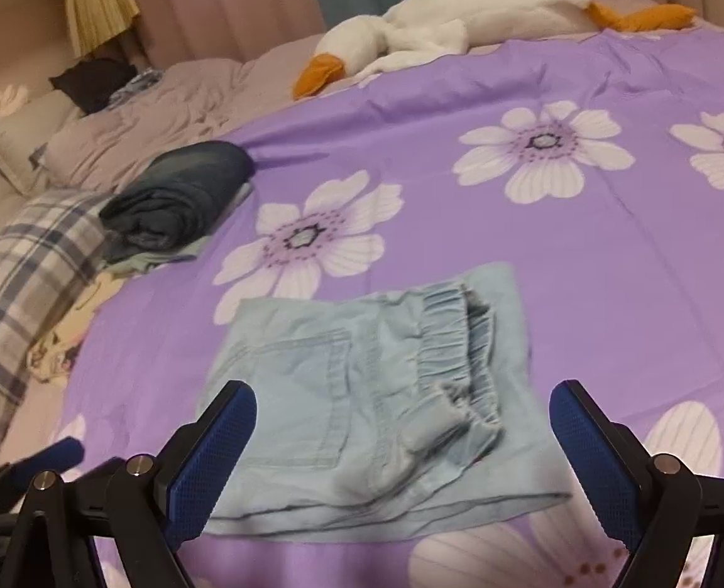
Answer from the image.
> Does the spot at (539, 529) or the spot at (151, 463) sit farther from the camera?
The spot at (539, 529).
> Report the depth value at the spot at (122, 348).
Approximately 42.4 cm.
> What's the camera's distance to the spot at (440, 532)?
Approximately 18.3 cm.
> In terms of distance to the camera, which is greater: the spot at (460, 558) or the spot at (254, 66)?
The spot at (254, 66).
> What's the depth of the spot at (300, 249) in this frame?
Approximately 43.5 cm.
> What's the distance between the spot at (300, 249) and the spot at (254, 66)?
Approximately 99.0 cm.
